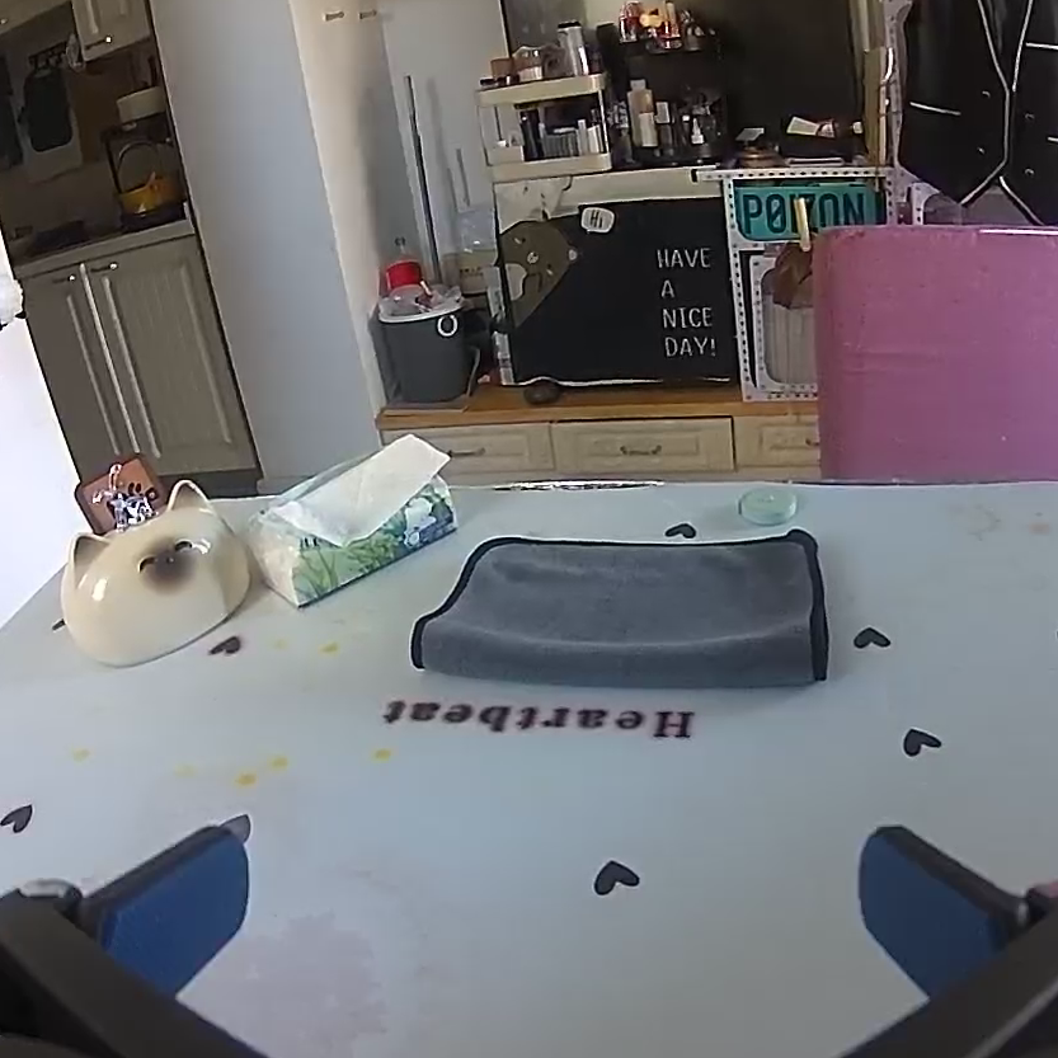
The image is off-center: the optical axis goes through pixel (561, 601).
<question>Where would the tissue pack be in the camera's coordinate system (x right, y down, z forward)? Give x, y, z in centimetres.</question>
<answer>(-18.5, -6.5, 80.7)</answer>
